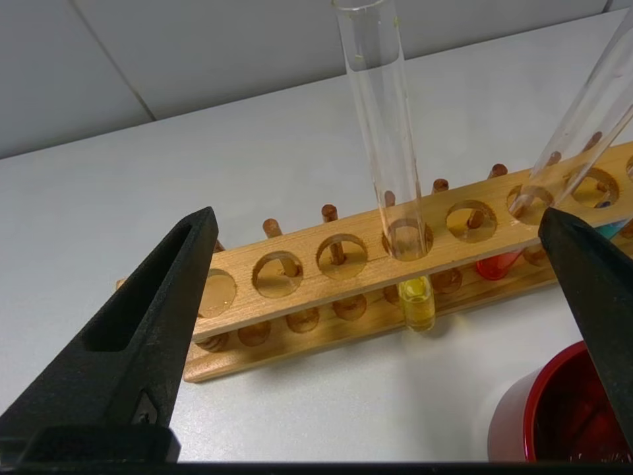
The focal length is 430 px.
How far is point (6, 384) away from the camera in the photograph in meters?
0.278

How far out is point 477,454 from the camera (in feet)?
0.721

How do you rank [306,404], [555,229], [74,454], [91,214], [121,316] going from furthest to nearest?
[91,214] > [306,404] > [555,229] > [121,316] > [74,454]

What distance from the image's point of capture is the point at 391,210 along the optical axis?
158 mm

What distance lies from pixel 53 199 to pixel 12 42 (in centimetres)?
11.1

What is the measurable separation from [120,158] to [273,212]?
0.142 m

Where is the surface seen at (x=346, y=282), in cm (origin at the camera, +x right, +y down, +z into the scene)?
(1.3, 1.9, 18.1)

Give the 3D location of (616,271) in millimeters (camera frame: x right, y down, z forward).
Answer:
(65, 7, 88)

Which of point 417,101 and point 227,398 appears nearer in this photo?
point 227,398

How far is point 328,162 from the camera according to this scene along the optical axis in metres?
0.320

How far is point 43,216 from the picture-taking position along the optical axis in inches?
13.19

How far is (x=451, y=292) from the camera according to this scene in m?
0.247

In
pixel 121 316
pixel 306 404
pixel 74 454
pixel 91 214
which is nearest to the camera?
pixel 74 454

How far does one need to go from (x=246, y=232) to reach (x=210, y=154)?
81 mm

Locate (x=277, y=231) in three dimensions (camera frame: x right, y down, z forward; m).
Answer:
(-0.019, -0.003, 0.214)

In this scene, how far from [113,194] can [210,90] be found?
0.113m

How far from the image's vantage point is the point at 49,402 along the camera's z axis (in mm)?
69

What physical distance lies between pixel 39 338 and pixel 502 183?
0.977 ft

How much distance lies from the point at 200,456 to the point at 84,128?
278 mm

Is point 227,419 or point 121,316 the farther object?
point 227,419

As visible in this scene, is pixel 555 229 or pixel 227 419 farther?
pixel 227 419

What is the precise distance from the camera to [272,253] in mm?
192

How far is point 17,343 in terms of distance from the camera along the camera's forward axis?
0.290 meters
